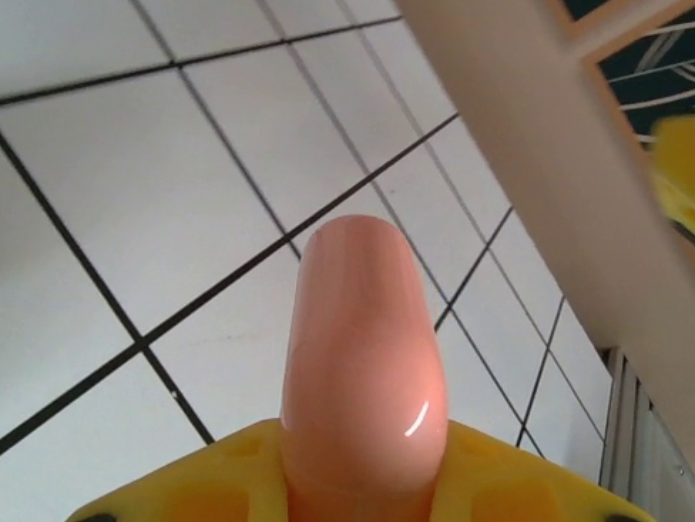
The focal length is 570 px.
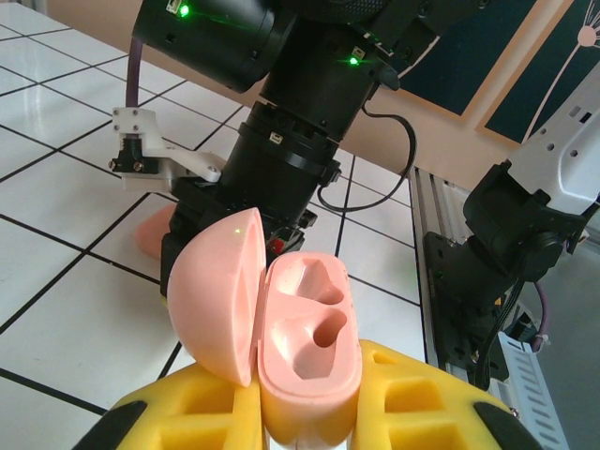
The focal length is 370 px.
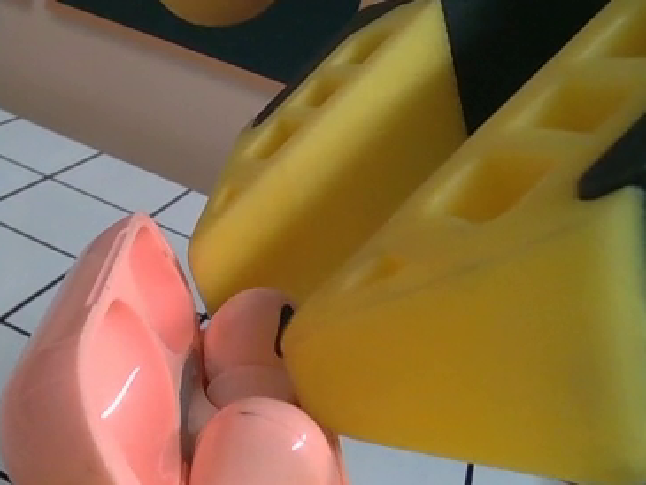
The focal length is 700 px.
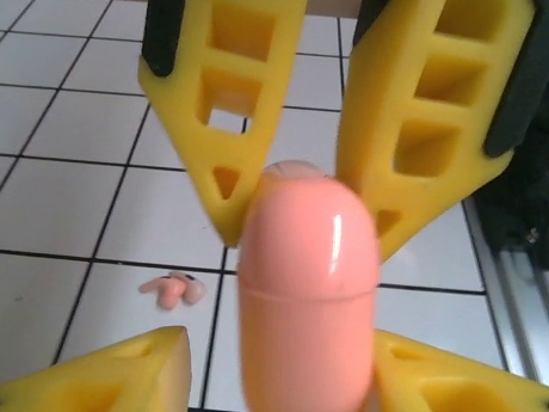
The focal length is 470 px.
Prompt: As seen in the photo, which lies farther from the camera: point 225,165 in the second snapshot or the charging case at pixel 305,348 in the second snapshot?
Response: point 225,165 in the second snapshot

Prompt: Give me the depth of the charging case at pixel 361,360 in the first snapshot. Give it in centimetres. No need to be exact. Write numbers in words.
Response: seven centimetres

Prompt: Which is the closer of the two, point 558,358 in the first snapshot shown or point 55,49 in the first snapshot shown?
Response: point 55,49 in the first snapshot shown

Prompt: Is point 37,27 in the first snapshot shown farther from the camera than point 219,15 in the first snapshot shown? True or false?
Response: false

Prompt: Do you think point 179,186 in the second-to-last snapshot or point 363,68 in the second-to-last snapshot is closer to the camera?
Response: point 363,68 in the second-to-last snapshot

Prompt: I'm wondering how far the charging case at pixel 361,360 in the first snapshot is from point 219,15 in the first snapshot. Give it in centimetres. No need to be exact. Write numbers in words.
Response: twenty-nine centimetres

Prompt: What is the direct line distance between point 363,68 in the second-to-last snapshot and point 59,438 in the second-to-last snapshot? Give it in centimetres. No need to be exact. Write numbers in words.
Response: eight centimetres

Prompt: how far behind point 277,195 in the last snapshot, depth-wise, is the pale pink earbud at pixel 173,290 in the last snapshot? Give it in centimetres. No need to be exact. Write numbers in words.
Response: twenty-seven centimetres

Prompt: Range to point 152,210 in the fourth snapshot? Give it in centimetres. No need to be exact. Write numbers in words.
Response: thirty-nine centimetres

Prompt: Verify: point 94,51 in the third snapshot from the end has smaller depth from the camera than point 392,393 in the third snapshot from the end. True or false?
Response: false

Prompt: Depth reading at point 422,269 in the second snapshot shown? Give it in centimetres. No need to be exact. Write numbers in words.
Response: forty-three centimetres

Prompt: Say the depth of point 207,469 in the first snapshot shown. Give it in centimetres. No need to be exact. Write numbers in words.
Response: seven centimetres

